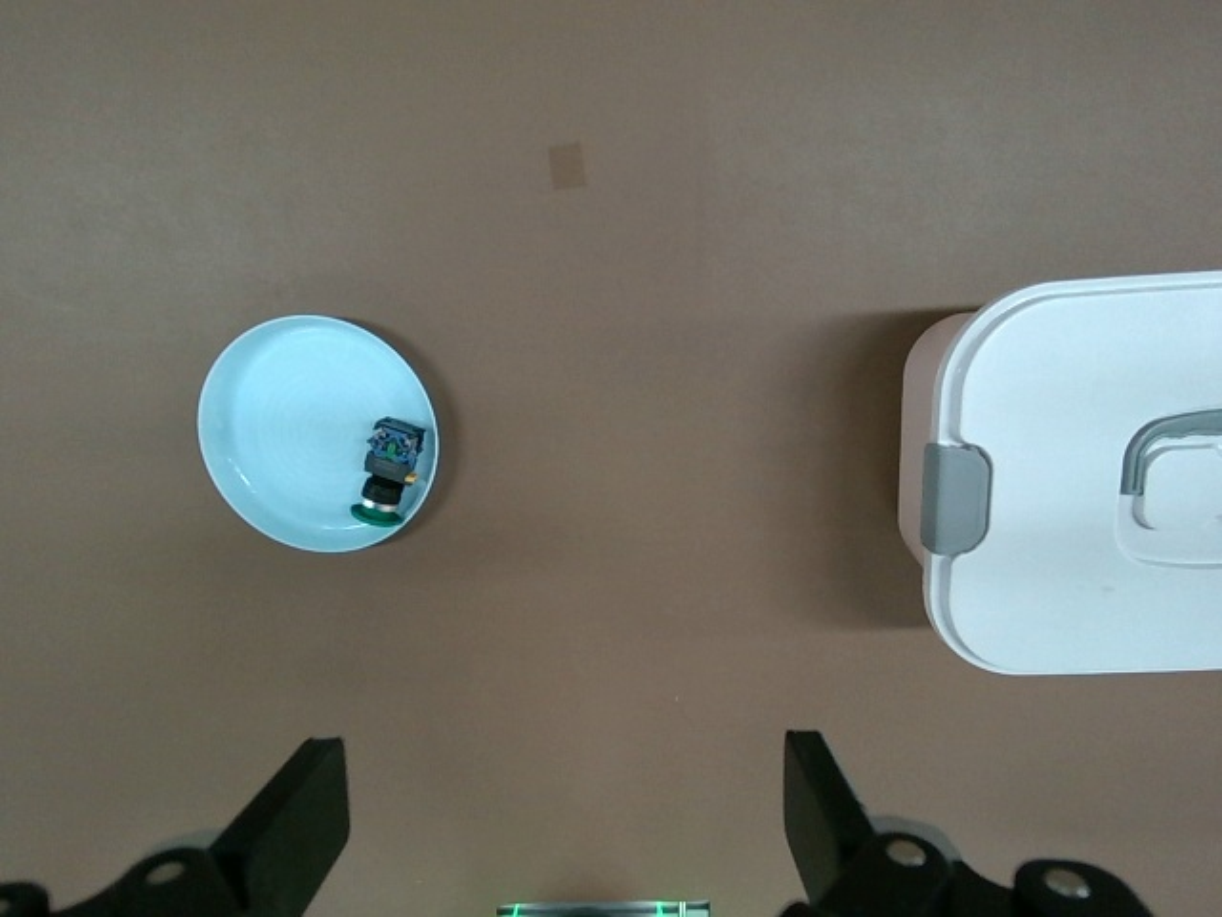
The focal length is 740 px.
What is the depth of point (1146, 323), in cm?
39.0
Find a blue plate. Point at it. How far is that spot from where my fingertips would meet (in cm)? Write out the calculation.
Where the fingertips would meet: at (570, 746), depth: about 16.4 cm
Blue plate: at (294, 396), depth: about 57.5 cm
Ahead = object depth - fingertip depth = 57.5 - 16.4 = 41.1 cm
Right of the fingertips: about -24.1 cm
Down from the fingertips: about -11.7 cm
Distance = sqrt(ahead^2 + right^2 + down^2) = sqrt(41.1^2 + (-24.1)^2 + (-11.7)^2) = 49.1 cm
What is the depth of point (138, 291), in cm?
55.9
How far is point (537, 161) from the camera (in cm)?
52.8
